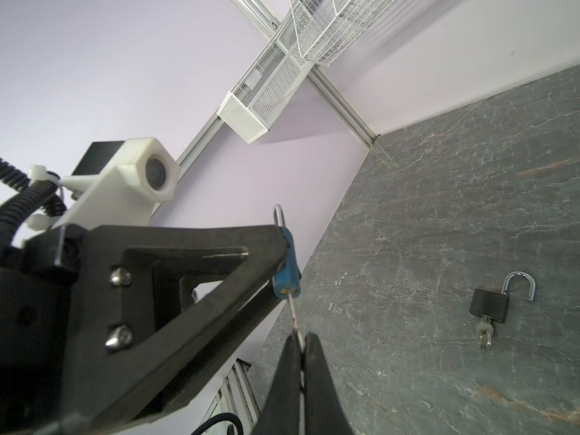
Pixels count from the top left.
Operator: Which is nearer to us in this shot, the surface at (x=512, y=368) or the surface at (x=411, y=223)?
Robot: the surface at (x=512, y=368)
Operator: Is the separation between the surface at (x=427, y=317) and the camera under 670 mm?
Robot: yes
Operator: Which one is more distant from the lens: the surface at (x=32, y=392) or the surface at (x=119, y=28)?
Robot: the surface at (x=119, y=28)
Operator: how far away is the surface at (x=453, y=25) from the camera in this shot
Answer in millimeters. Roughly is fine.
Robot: 429 mm
